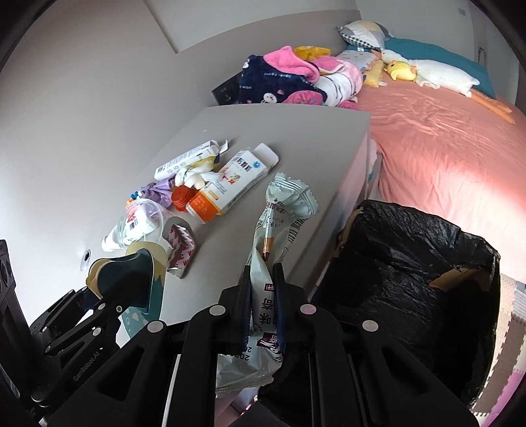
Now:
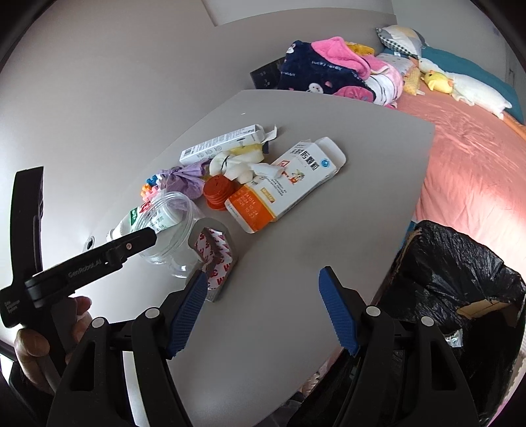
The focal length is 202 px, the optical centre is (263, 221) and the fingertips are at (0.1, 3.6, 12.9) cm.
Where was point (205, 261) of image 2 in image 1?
[174, 247]
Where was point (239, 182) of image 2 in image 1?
[195, 189]
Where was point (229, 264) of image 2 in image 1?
[192, 250]
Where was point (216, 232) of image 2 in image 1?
[181, 227]
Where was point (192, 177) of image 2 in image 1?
[163, 190]
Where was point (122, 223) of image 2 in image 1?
[113, 231]
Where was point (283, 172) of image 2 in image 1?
[224, 176]
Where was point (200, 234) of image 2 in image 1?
[170, 228]
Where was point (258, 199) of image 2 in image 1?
[207, 198]
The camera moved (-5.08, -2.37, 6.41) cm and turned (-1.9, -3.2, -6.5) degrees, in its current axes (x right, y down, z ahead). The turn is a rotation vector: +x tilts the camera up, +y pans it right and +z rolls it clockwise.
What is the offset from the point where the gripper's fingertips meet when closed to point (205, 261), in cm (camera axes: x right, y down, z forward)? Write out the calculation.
Match in image 1: (174, 247)
Lens distortion: small
With the camera's turn undone = (174, 247) rotated by (1.9, 3.2, 6.5) degrees = (185, 230)
Disparity in y = 230 - 261 = -31 px
Pixels from centre = 230 - 221 = 9 px
Depth = (focal length * move down - pixels from centre * move ahead) / disparity = (202 * (-2.37) - 9 * 6.41) / (-31) = (-478.74 - 57.69) / (-31) = -536.43 / (-31) = 17.3 cm
Right of the camera ~ -5.1 cm
Down from the camera ~ 3.6 cm
From the fingertips = (right, down, depth) - fingertips = (-5.1, 3.6, 17.3) - (0.1, 3.6, 12.9) = (-5.2, 0.0, 4.4) cm
Between the fingers? no
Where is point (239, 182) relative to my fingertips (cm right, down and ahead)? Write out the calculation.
Match in image 1: (195, 189)
Lens distortion: too large to triangulate
Estimated depth ~ 22.9 cm
Right of the camera = (x - centre x) * depth / focal length = (239 - 263) * 22.9 / 202 = -2.7 cm
Down from the camera = (y - centre y) * depth / focal length = (182 - 221) * 22.9 / 202 = -4.4 cm
From the fingertips = (right, down, depth) - fingertips = (-2.7, -4.4, 22.9) - (0.1, 3.6, 12.9) = (-2.8, -8.0, 10.0) cm
Between the fingers? no
